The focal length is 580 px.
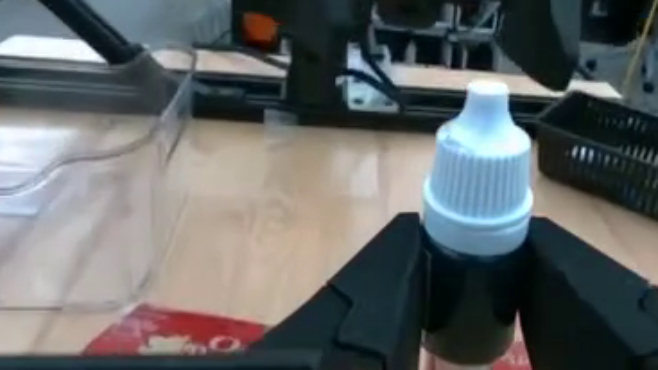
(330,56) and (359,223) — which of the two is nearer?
(330,56)

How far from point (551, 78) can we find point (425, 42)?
82.44 inches

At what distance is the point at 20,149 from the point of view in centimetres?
50.4

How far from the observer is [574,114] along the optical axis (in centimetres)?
54.1

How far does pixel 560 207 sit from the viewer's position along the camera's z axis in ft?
1.52

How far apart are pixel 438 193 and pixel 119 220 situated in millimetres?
291

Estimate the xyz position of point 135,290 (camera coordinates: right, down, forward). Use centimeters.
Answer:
(-11.2, 6.1, 36.5)

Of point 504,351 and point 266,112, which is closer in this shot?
point 504,351

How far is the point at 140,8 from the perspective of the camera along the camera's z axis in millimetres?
3149

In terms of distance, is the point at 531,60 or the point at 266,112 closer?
the point at 531,60

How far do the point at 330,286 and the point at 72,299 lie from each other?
1.058ft

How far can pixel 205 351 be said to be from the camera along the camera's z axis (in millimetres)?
305

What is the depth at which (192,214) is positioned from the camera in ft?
1.43

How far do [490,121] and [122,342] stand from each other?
0.26m

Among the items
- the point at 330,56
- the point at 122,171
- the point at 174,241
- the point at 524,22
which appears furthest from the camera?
the point at 174,241

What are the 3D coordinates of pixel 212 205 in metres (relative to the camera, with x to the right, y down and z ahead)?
(-0.084, 0.014, 0.449)

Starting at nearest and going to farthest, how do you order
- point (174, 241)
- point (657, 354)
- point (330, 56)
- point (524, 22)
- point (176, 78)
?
point (657, 354)
point (330, 56)
point (524, 22)
point (174, 241)
point (176, 78)

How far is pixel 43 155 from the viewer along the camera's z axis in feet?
1.63

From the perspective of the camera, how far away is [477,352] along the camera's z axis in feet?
0.33

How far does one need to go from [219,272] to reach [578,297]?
1.091 feet

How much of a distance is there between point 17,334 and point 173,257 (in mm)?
93

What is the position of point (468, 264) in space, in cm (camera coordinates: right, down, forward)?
(2.3, 1.3, 9.2)

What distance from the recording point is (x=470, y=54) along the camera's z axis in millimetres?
2146
